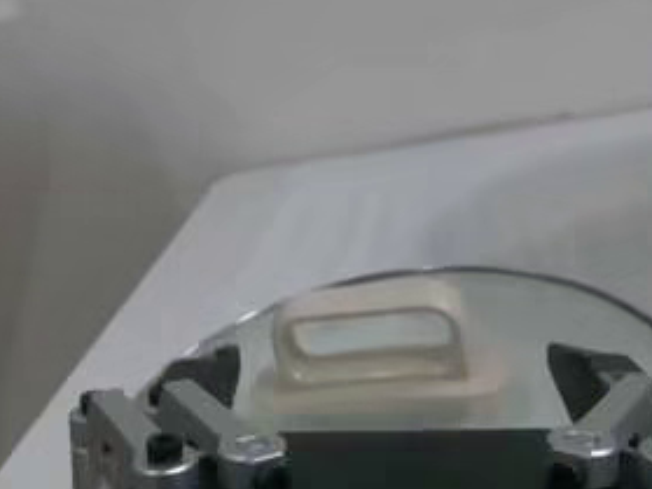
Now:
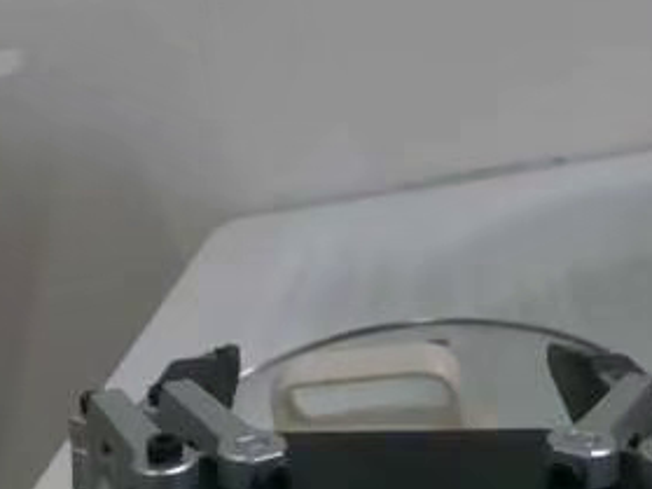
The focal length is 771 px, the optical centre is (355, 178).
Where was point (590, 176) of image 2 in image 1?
[594, 132]
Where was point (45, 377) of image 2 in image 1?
[44, 331]
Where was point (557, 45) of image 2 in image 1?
out of view
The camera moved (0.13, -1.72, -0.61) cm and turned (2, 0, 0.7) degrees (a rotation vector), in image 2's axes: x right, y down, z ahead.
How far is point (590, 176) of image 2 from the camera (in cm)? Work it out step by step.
In image 1: (594, 132)
Lens distortion: small
Corrected for the turn = (594, 132) rotated by (-2, 0, -0.7) degrees = (593, 156)
Shift in y = 156 - 176 = -20 px
Pixels from centre = 156 - 178 = -22 px
Depth = (focal length · move down - pixels from centre · move ahead) / shift = (771 · (-1.72) - (-22) · (-0.61)) / (-20) = (-1326.12 - 13.42) / (-20) = -1339.54 / (-20) = 67.0 cm
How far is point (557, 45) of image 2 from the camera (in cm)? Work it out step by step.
In image 1: out of view, so can't triangulate
Estimated depth ≈ 68.6 cm
